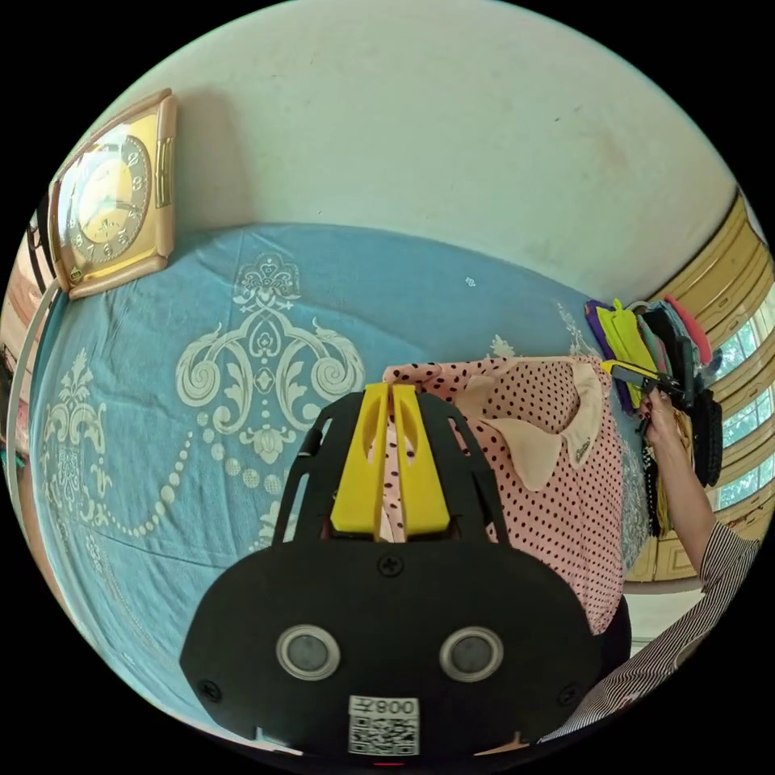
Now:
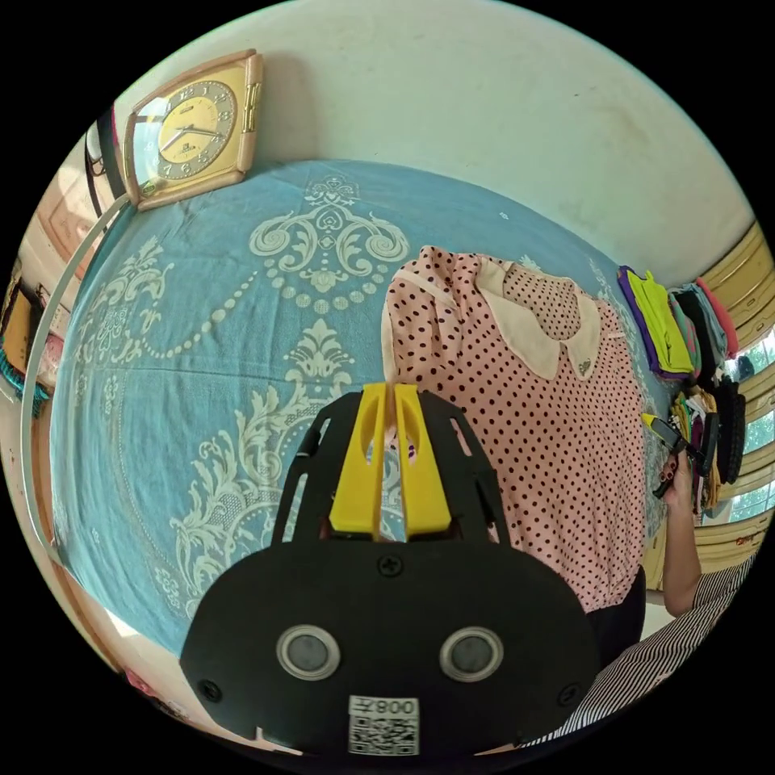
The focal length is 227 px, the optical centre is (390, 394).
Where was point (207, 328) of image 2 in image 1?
[161, 509]
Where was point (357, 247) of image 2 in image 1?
[301, 384]
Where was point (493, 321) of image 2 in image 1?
hidden
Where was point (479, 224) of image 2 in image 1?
[444, 306]
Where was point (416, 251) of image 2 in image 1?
[375, 375]
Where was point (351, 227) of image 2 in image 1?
[291, 349]
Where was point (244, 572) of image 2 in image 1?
on the gripper
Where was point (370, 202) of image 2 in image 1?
[313, 300]
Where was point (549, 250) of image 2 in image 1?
[520, 315]
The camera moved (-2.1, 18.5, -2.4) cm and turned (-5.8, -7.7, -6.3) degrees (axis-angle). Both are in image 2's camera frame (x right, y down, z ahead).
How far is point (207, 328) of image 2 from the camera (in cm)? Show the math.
Same point in image 1: (161, 509)
Lens distortion: too large to triangulate
Depth by eye ~ 24.6 cm
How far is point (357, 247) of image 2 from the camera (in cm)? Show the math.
Same point in image 1: (301, 384)
Lens distortion: too large to triangulate
Depth by eye ~ 32.1 cm
